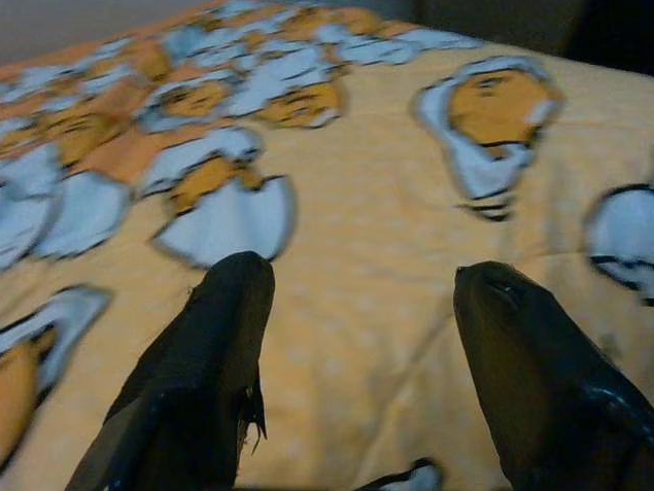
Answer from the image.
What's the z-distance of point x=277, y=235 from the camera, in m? Roughly 0.345 meters.
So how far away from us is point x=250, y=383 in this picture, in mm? I'd say 83 millimeters.
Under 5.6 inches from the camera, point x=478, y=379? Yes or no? Yes.
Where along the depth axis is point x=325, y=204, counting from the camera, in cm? Close to 36.1 centimeters.
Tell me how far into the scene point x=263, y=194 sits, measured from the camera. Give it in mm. About 387 millimeters from the camera.
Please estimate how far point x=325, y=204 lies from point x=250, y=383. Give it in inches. Approximately 11.2 inches.
